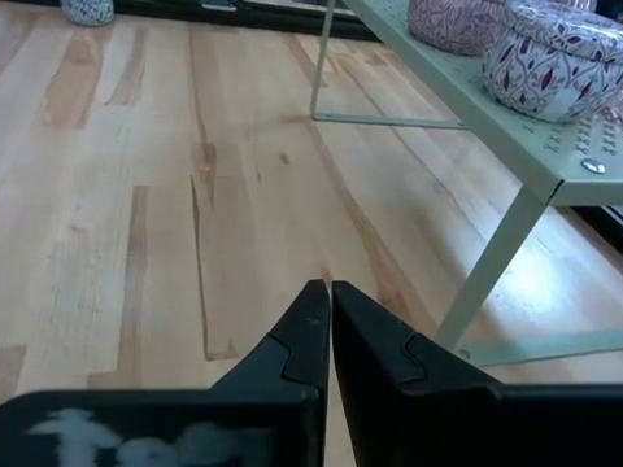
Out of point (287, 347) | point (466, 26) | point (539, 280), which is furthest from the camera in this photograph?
point (539, 280)

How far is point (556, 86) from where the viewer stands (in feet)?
0.595

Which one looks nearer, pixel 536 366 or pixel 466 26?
pixel 466 26

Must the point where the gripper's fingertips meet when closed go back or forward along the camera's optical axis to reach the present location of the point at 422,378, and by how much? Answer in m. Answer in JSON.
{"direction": "back", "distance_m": 0.048}

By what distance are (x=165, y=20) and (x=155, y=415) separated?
67.7 centimetres

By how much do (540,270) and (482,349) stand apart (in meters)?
0.113

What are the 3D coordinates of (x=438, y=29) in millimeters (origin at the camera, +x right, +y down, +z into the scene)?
(74, -120, 247)

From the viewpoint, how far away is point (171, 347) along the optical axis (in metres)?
0.224

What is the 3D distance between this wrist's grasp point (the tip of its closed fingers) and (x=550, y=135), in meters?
0.139

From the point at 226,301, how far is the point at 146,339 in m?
0.050

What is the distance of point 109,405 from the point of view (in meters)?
0.033

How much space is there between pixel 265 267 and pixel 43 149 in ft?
0.680

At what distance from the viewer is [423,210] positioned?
1.204 ft

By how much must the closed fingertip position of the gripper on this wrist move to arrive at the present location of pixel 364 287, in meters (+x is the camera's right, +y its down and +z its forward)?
(0.028, 0.018, 0.176)

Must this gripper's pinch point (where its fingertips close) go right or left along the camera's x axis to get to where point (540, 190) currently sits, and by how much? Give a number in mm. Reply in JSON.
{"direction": "right", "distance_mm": 83}

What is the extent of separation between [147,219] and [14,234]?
0.080 m

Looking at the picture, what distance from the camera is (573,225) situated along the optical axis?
0.402m

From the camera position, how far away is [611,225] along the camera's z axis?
39.1cm

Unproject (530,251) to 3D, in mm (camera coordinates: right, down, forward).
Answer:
(182, 15, 356)

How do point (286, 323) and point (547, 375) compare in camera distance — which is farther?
point (547, 375)

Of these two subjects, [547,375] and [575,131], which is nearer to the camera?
[575,131]

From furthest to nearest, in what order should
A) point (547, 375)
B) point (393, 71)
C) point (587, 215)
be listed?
point (393, 71)
point (587, 215)
point (547, 375)

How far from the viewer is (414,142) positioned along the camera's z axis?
46.1 cm

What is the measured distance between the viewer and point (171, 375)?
0.212m

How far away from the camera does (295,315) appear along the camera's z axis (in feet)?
0.272

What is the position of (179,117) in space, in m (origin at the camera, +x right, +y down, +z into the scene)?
(-0.128, -0.112, 0.403)

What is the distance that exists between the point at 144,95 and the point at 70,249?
0.735 feet
